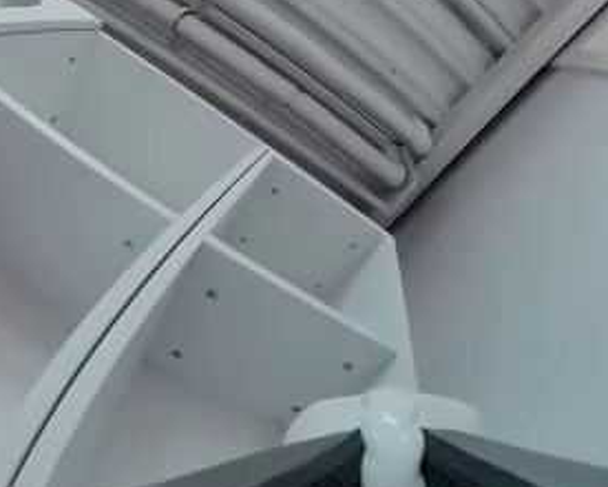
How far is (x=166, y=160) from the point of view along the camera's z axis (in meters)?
0.65

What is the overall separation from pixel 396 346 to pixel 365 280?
224mm

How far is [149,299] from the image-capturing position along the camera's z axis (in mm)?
258

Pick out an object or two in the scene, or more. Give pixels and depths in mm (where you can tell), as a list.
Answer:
- shelf (202, 286): 371 mm
- cup (385, 423)

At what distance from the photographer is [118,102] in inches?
24.03

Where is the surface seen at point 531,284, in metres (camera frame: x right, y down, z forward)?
(0.533, 0.093, 0.663)

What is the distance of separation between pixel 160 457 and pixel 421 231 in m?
1.22

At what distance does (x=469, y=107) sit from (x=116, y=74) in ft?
4.20

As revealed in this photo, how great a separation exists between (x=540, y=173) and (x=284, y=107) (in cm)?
89.9

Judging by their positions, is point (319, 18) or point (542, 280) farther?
point (319, 18)

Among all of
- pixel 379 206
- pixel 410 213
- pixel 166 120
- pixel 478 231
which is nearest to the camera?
pixel 166 120

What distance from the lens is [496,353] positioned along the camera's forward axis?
64.4 cm

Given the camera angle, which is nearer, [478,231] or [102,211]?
[102,211]

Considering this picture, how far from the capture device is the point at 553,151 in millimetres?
853

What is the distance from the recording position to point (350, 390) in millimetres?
423

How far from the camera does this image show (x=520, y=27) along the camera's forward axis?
1.20m

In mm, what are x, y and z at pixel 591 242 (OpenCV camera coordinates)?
(627, -13, 566)

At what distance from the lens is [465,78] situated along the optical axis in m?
1.36
